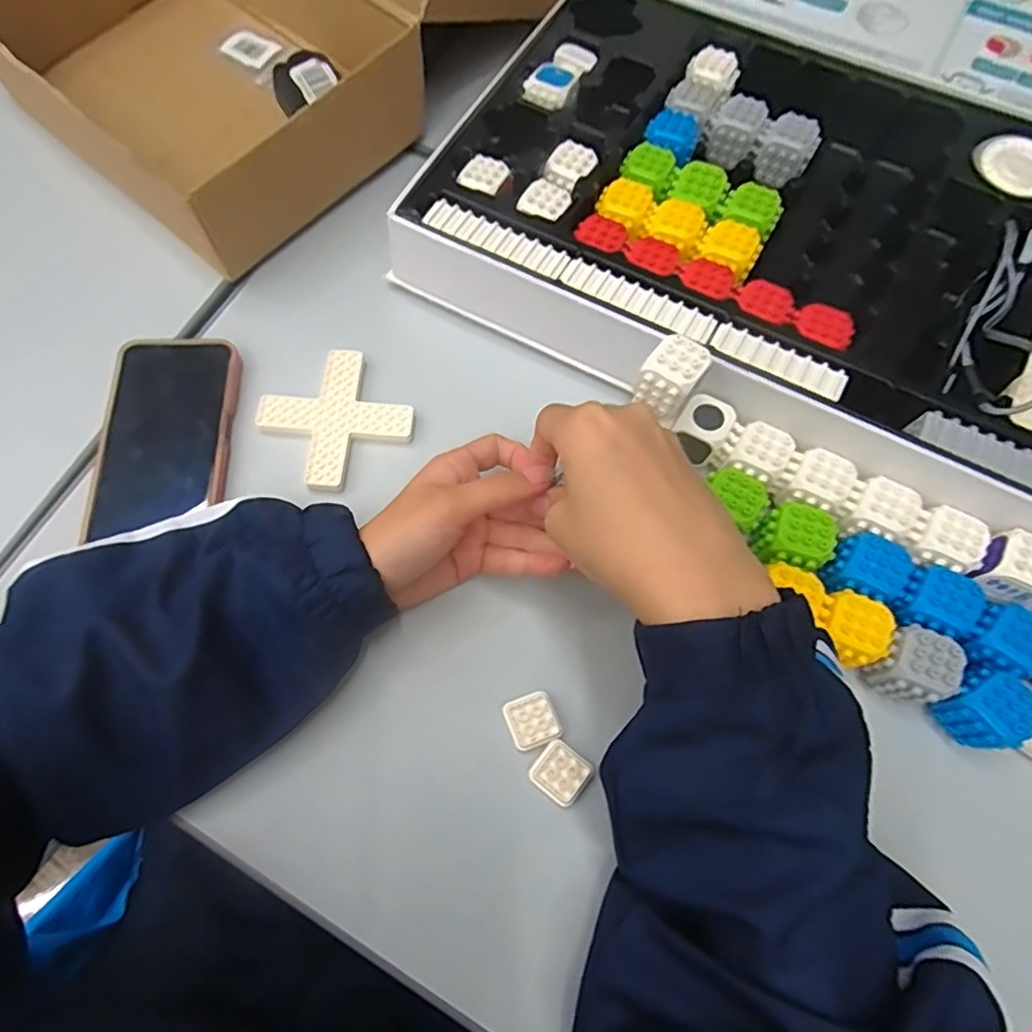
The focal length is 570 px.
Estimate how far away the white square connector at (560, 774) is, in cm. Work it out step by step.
Endpoints: (537, 755), (581, 792)
Actual size ≈ 3.1 cm
Apparent size = √((581 - 537)² + (792 - 755)²) = 57 px
Depth = focal length · actual size / apparent size = 570 · 3.1 / 57 = 31.0 cm
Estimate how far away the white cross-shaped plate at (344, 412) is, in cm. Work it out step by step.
Endpoints: (304, 483), (413, 407)
Actual size ≈ 8.8 cm
Apparent size = √((413 - 304)² + (483 - 407)²) = 133 px
Depth = focal length · actual size / apparent size = 570 · 8.8 / 133 = 37.7 cm
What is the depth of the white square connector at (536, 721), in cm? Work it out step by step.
Endpoints: (521, 696), (542, 747)
Actual size ≈ 3.1 cm
Apparent size = √((542 - 521)² + (747 - 696)²) = 55 px
Depth = focal length · actual size / apparent size = 570 · 3.1 / 55 = 32.1 cm
